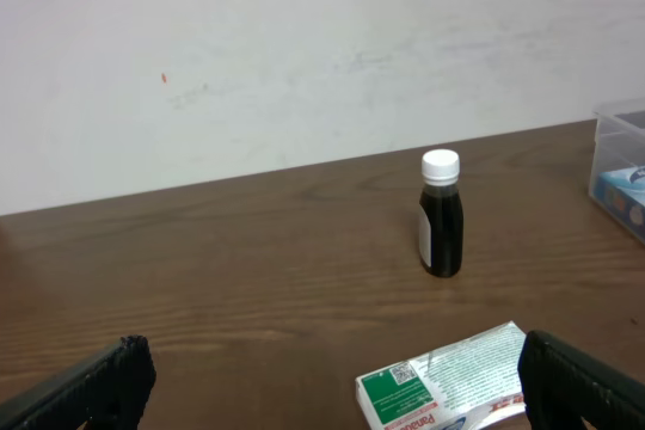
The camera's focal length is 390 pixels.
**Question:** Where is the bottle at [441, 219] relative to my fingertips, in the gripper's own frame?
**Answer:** 9.8 cm to the right, 7.5 cm down, 22.4 cm forward.

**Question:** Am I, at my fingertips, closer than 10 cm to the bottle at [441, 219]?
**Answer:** No.

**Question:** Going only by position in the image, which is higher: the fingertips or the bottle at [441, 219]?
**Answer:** The bottle at [441, 219].

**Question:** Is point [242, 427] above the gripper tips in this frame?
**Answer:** No.

